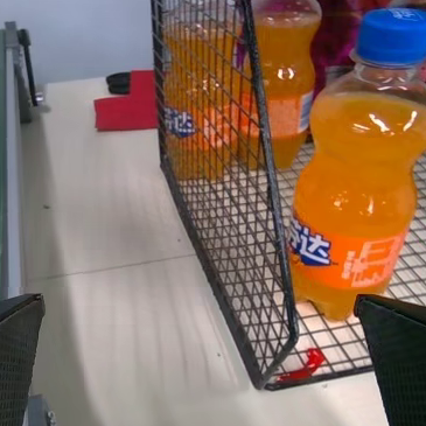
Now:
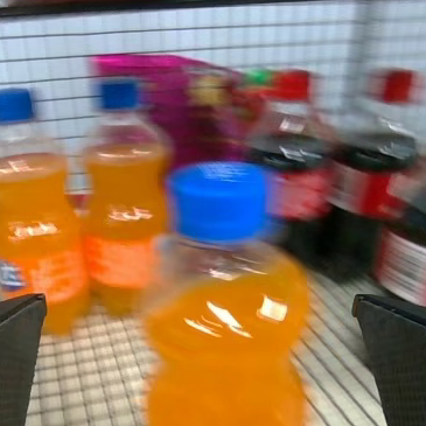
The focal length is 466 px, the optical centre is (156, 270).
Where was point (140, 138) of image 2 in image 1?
[300, 5]
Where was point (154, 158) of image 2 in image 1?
[310, 23]
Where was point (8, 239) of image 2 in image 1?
[185, 92]
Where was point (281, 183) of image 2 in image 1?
hidden
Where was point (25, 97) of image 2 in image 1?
out of view
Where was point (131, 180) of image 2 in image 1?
[290, 42]
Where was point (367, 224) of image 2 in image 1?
out of view
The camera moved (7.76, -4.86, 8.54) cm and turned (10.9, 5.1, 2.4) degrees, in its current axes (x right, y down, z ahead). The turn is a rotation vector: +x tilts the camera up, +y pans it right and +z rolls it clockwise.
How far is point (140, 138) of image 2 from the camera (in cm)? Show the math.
Same point in image 1: (300, 5)
Lens distortion: too large to triangulate
Depth by eye ≈ 29.1 cm
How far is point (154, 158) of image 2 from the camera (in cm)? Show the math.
Same point in image 1: (310, 23)
Lens distortion: too large to triangulate
Depth by eye ≈ 29.4 cm
